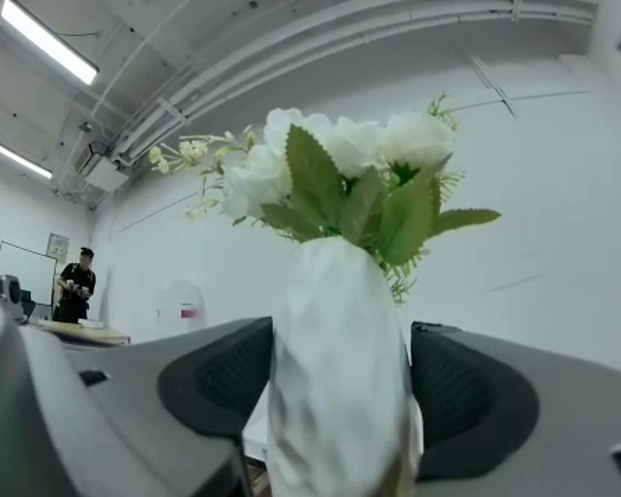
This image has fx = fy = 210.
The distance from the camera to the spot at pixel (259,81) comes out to 1.42 m.
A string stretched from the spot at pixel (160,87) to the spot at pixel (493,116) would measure 3.41 m.
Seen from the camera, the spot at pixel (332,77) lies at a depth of 1.58 m.
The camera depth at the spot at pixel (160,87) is 1.88 m.
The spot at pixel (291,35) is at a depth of 1.04 m.
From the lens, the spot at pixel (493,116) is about 0.89 m away.
